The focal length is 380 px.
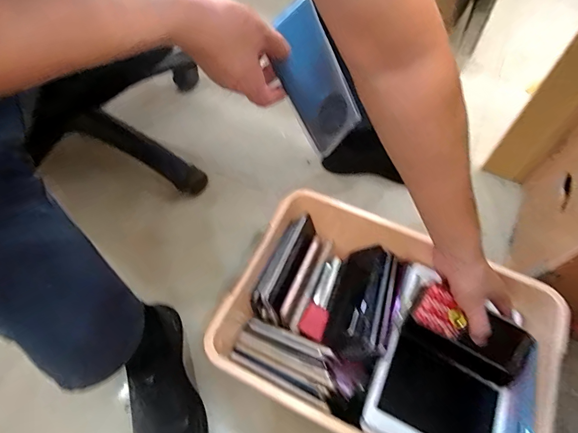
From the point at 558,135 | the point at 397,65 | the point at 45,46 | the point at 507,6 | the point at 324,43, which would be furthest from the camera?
the point at 507,6

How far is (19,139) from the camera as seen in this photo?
32.9 cm

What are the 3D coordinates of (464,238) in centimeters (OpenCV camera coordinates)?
(18.2, 2.3, 39.3)

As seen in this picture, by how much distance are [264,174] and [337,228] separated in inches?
11.06

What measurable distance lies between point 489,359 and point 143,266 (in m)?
0.631

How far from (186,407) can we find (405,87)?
20.62 inches

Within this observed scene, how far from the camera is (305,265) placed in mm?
600

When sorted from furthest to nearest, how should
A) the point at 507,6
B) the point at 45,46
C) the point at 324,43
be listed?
the point at 507,6 → the point at 324,43 → the point at 45,46

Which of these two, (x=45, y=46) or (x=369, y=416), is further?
(x=369, y=416)

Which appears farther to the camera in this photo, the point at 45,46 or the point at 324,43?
the point at 324,43

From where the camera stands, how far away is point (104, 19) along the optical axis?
0.848ft

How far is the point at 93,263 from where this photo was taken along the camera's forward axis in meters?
0.441

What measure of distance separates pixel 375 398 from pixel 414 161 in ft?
0.998

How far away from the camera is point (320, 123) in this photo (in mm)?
462

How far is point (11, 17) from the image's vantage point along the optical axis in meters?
0.225

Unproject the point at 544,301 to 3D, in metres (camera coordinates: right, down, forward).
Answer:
(0.337, 0.112, 0.502)

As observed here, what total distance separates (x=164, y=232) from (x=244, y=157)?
0.247 meters

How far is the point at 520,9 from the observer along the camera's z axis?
1.492m

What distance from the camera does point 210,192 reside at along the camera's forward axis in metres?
0.849

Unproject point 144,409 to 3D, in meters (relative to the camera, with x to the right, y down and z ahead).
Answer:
(-0.206, 0.277, 0.548)

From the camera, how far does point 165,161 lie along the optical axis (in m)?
0.759

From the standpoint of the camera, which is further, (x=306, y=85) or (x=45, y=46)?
(x=306, y=85)

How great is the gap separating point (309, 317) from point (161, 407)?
24.6 centimetres
